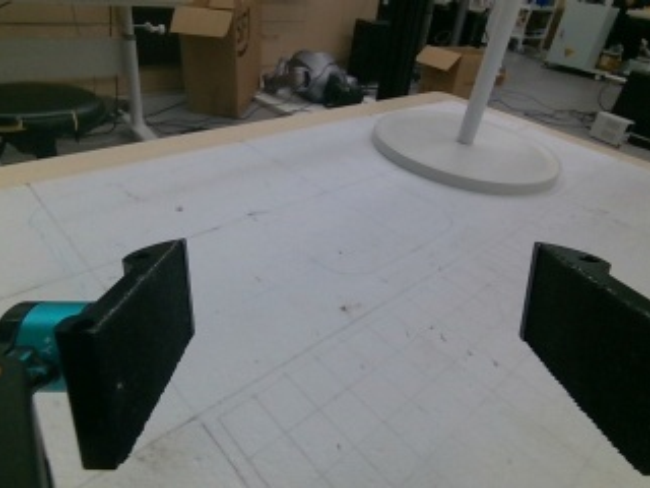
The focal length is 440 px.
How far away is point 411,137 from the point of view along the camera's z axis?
504 mm

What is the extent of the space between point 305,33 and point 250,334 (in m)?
3.093

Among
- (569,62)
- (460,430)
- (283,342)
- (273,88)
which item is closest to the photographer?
(460,430)

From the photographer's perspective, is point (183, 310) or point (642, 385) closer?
point (642, 385)

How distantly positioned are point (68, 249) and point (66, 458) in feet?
0.487

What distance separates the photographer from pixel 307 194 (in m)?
0.382

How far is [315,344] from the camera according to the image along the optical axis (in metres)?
0.239

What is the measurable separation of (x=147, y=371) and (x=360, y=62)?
10.773 feet

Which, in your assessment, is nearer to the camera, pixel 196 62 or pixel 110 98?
pixel 110 98

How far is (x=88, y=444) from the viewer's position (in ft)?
0.221

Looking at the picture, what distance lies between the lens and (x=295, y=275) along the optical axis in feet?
0.937

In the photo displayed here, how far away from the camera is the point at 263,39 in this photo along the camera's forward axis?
277.6 cm

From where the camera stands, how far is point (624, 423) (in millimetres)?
72

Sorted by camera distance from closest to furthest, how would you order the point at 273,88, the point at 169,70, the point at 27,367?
the point at 27,367 < the point at 169,70 < the point at 273,88

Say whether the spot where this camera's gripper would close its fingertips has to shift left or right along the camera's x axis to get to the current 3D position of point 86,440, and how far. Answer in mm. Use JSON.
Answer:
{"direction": "left", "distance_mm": 44}

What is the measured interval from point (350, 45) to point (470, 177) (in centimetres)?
316.9

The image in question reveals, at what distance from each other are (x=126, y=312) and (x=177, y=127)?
7.445ft

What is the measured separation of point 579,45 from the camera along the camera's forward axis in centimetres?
409.3

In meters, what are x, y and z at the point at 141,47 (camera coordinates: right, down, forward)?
(-0.988, -1.054, 2.333)

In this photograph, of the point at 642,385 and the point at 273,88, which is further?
the point at 273,88

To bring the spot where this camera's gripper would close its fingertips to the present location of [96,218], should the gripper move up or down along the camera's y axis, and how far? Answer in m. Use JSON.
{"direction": "up", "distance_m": 0.026}

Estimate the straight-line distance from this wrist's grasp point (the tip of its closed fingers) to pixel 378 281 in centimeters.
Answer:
18.1

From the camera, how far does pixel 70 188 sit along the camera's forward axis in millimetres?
341

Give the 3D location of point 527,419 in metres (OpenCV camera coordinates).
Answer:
(0.098, 0.086, 0.216)

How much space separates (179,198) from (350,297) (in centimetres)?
16.6

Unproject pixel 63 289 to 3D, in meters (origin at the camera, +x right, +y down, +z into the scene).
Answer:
(-0.149, 0.026, 0.247)

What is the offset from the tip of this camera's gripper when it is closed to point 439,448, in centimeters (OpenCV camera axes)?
(4.4, 8.3, 8.3)
